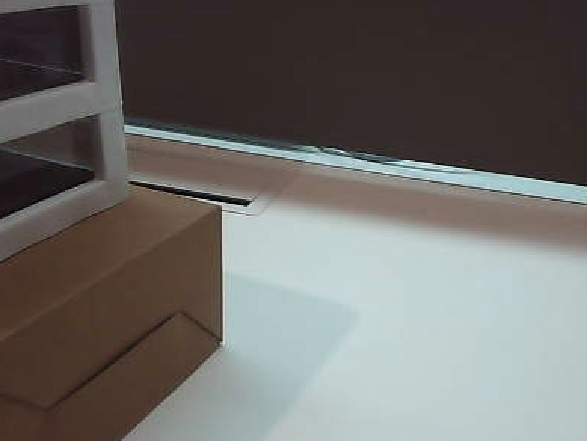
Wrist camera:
Which of these two is further from the camera: the box @ 38,343, the spot at pixel 562,197? Answer in a sentence.
From the camera's viewpoint, the farther of the box @ 38,343 and the spot at pixel 562,197 is the spot at pixel 562,197.

Depth check: which is nearer the camera, the spot at pixel 480,29 or the spot at pixel 113,242? Answer in a sentence.
The spot at pixel 480,29 and the spot at pixel 113,242 differ in depth, and the closer of them is the spot at pixel 113,242.

Depth of the spot at pixel 263,360 from the viewer in millimetres? No need to be exact. Answer in a sentence.
The camera is separated from the spot at pixel 263,360 by 406 millimetres.

